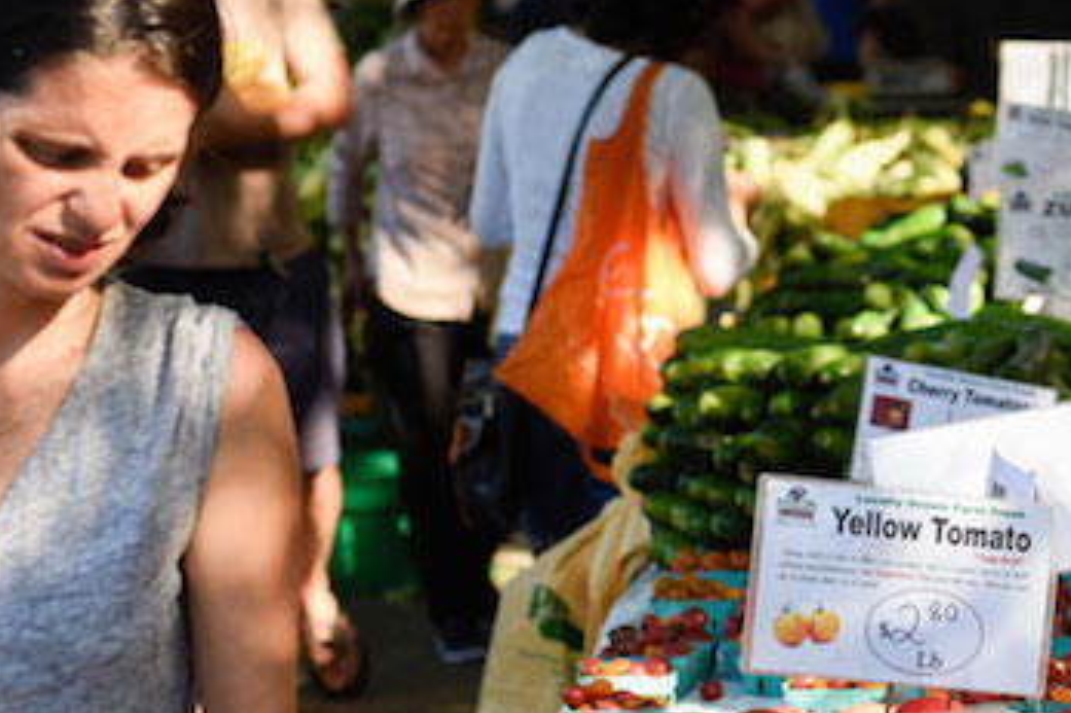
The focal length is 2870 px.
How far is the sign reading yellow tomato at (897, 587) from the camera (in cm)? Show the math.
Opposite edges: (751, 573), (1053, 603)
Physical size ≈ 36.4 cm
Size in pixels = √((1053 − 751)² + (603 − 573)²) = 303 px
Depth = focal length × physical size / size in pixels = 2870 × 36.4 / 303 = 344.8 cm
